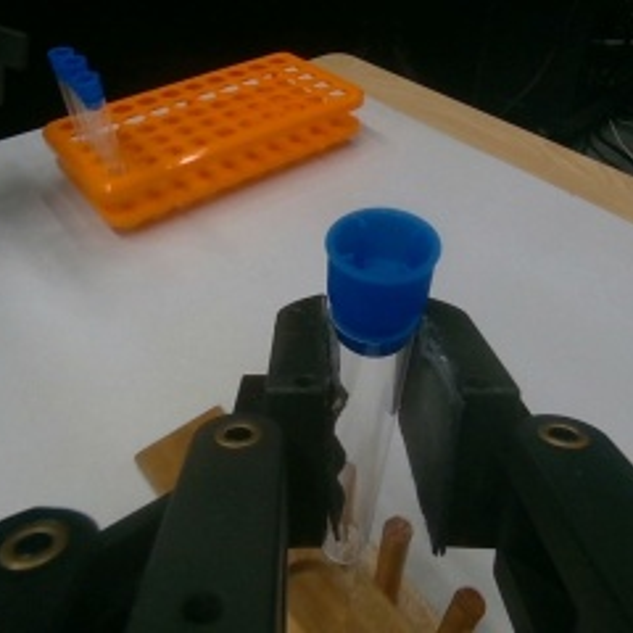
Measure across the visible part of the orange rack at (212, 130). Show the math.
Physical size: about 24.5 cm
Opposite edges: (73, 181), (356, 87)
Size in pixels = sqrt((356 - 73)^2 + (181 - 87)^2) = 298 px
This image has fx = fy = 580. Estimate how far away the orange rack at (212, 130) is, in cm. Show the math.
Depth = focal length * physical size / size in pixels = 580 * 24.5 / 298 = 47.7 cm
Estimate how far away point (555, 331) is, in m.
0.350
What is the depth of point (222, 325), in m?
0.360
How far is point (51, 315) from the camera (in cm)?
37.1
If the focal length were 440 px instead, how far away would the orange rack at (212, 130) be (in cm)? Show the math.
Depth = focal length * physical size / size in pixels = 440 * 24.5 / 298 = 36.2 cm
